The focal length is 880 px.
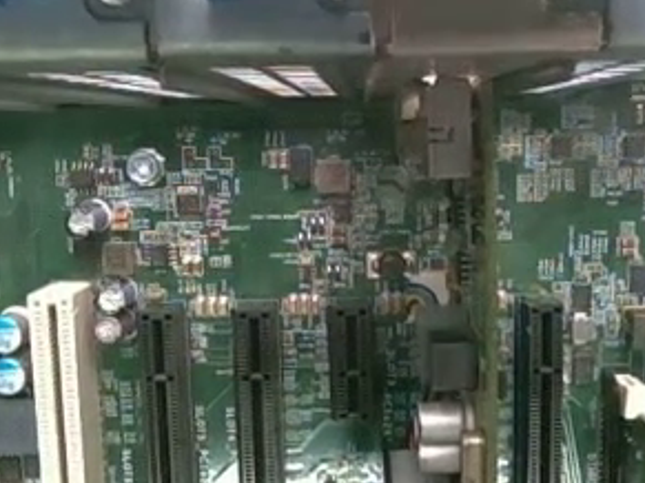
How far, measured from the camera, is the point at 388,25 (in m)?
0.079

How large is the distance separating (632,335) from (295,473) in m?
0.081

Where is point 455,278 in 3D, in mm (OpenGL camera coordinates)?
(28, -8, -178)

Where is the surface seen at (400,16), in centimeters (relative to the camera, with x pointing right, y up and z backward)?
(0.7, 2.0, -7.9)

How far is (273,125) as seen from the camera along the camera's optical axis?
0.188 meters

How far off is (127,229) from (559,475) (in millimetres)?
110

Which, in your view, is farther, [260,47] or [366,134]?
[366,134]

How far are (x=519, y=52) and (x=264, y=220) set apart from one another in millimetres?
116

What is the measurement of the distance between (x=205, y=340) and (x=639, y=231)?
9.8 centimetres

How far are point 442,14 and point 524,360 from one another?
12.3 cm

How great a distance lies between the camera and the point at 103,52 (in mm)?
82

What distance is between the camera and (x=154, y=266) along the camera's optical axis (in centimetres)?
19.3

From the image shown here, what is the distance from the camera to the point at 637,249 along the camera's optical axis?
0.187m

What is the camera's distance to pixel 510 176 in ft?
0.614

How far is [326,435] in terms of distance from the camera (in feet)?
0.643

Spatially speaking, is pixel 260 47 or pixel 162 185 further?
pixel 162 185

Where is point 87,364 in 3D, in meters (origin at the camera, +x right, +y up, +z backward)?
(-0.050, -0.026, -0.189)

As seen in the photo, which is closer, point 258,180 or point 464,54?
point 464,54

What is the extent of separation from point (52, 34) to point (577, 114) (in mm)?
131

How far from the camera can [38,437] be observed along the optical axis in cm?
18.6

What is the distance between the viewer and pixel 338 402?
0.623ft
